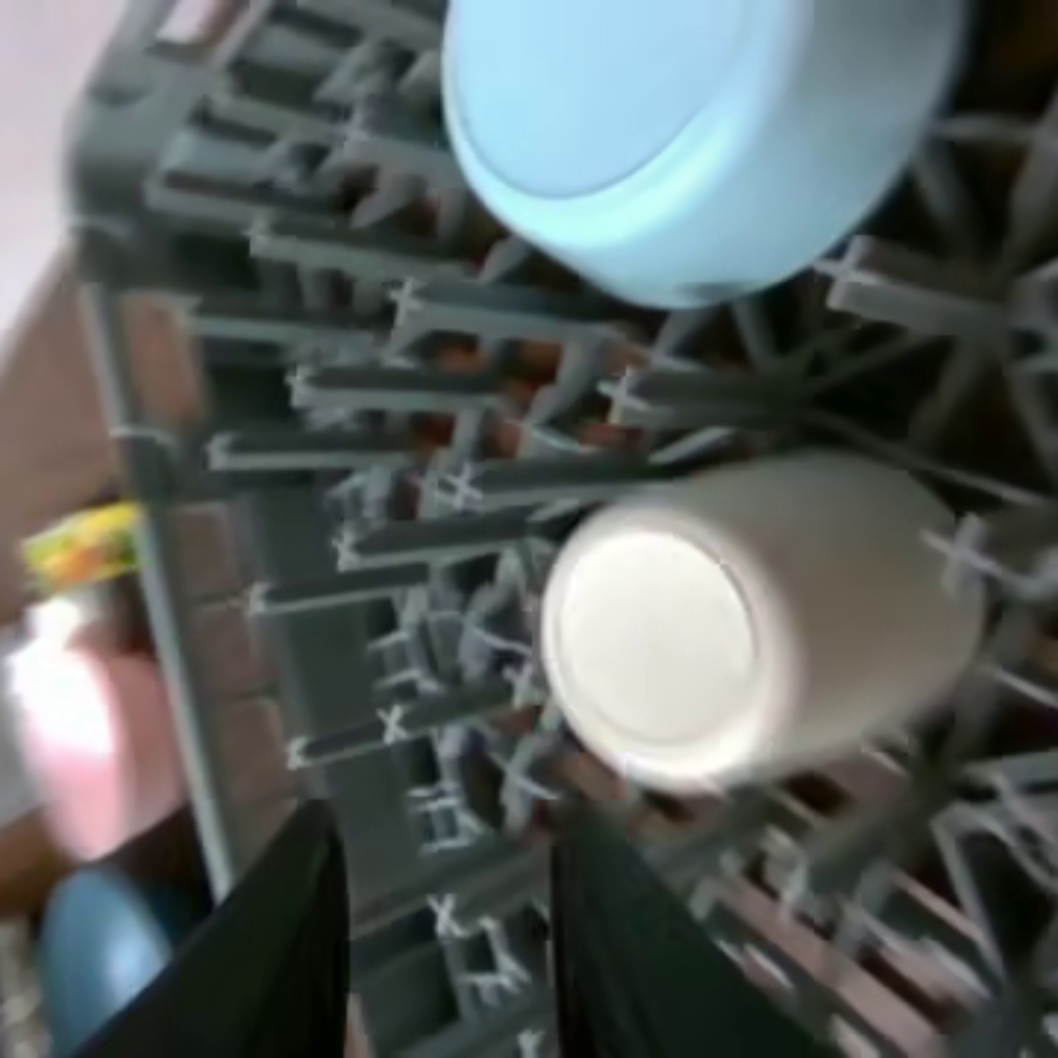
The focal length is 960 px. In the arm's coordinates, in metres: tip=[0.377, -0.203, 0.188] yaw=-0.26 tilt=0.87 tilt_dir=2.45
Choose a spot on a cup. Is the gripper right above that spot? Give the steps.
Cup: pixel (747, 618)
Where the gripper would land: (991, 632)
Error right in the picture ≈ -0.019 m
Error up in the picture ≈ 0.010 m
Picture right, in the arm's axes = (cos(yaw), sin(yaw)) = (cos(-0.26), sin(-0.26)) = (0.966, -0.257)
Picture up, in the arm's axes = (-sin(yaw), cos(yaw)) = (0.257, 0.966)
Move = error right * picture right + error up * picture up = -0.019 * (0.966, -0.257) + 0.010 * (0.257, 0.966) = (-0.016, 0.015) m
Goal = tip + move = (0.377, -0.203) + (-0.016, 0.015) = (0.361, -0.188) m
Distance to move = sqrt((-0.016)^2 + 0.015^2) = 0.022 m
Lined up (within 0.02 m)? 0.022 >= 0.02, so no
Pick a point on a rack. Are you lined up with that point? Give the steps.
Rack: pixel (260, 383)
Where the gripper would land: (991, 632)
Error right in the picture ≈ -0.291 m
Error up in the picture ≈ 0.061 m
Picture right, in the arm's axes = (cos(yaw), sin(yaw)) = (cos(-0.26), sin(-0.26)) = (0.966, -0.257)
Picture up, in the arm's axes = (-sin(yaw), cos(yaw)) = (0.257, 0.966)
Move = error right * picture right + error up * picture up = -0.291 * (0.966, -0.257) + 0.061 * (0.257, 0.966) = (-0.265, 0.134) m
Goal = tip + move = (0.377, -0.203) + (-0.265, 0.134) = (0.112, -0.069) m
Distance to move = sqrt((-0.265)^2 + 0.134^2) = 0.297 m
Lined up (within 0.02 m)? 0.297 >= 0.02, so no
